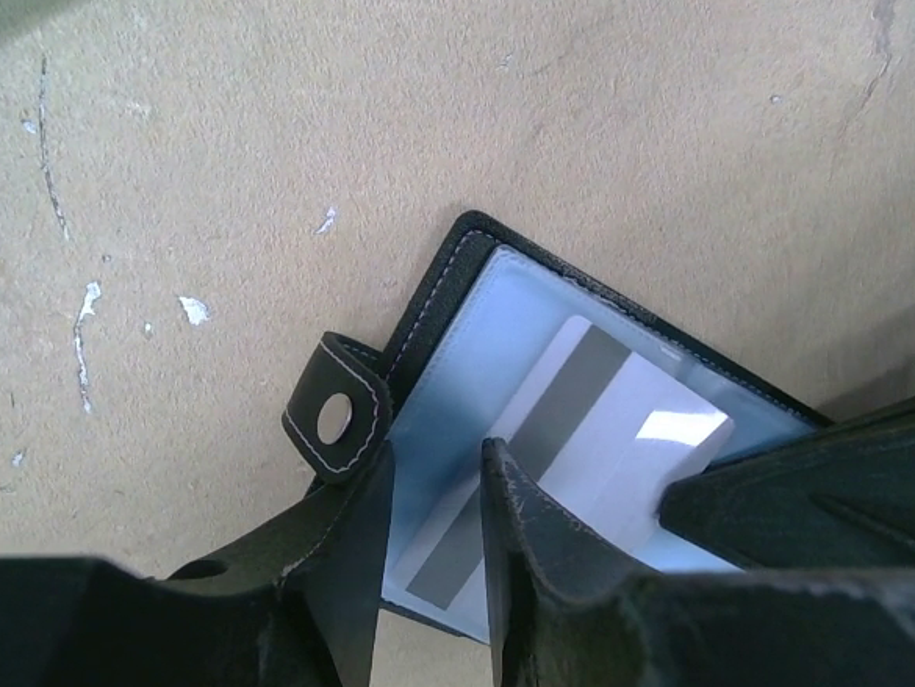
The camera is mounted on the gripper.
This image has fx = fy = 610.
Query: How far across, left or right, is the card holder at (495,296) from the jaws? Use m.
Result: 0.014 metres to the right
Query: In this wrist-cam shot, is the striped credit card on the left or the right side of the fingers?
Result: right
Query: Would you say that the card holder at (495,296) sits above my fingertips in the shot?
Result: yes
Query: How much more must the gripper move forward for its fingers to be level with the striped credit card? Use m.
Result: approx. 0.009 metres
